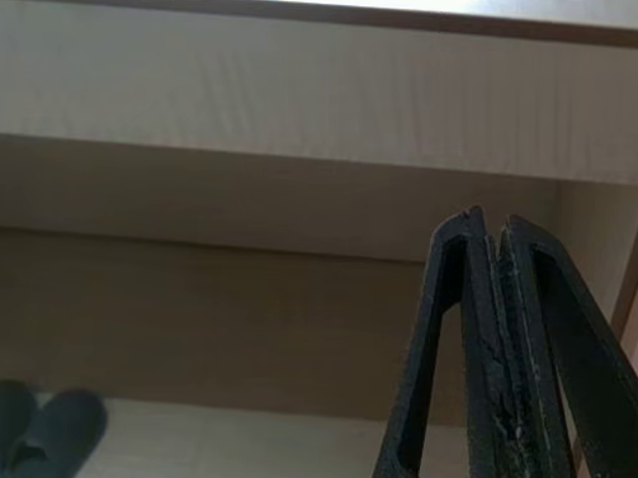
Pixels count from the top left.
Where along the depth axis is point (140, 166), counting from the camera? 1.55 m
How far back from the lens is the slippers at (13, 462)? 1.27 m
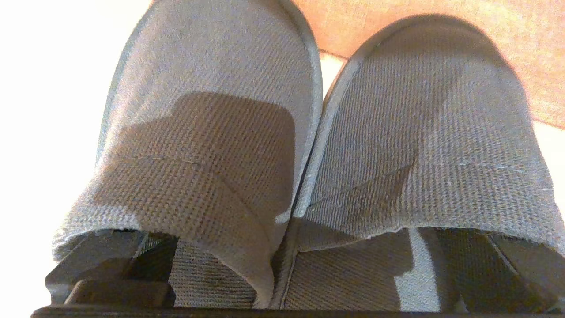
Where along the depth axis is point (546, 20), counting from the camera? 0.20 m
How far back from the lens is point (512, 17)? 0.20 m
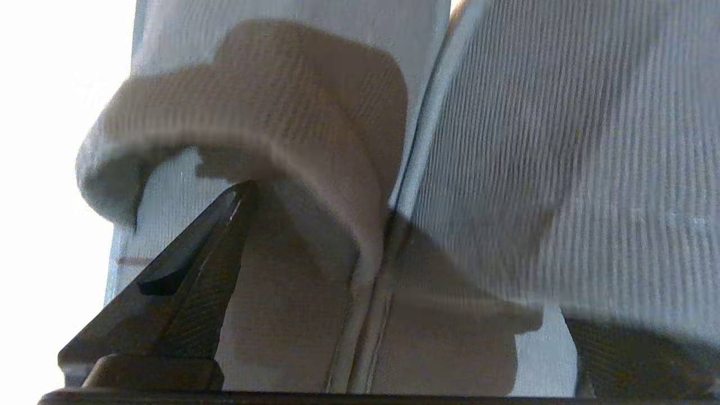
Where along the depth axis is point (120, 16), counting from the camera? 0.14 m
How far back from the lens is point (19, 45)? 0.13 m
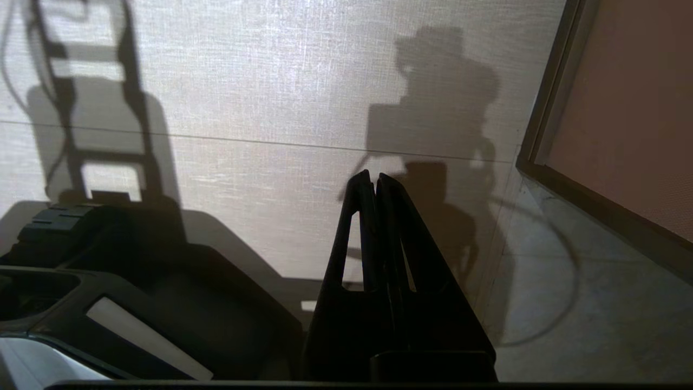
Where along the depth axis is the panel at (622, 109), counting from the camera? 0.29 m
How far back from the lens is point (356, 92)? 0.40 m
